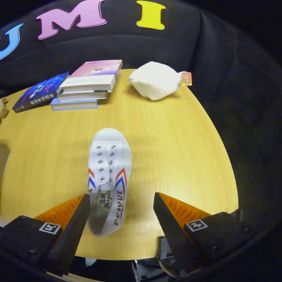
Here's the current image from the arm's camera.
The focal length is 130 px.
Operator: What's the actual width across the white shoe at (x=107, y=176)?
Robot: About 70 millimeters
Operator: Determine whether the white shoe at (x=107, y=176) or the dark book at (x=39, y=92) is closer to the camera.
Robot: The white shoe
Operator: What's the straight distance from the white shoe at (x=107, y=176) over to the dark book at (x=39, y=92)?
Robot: About 452 millimeters
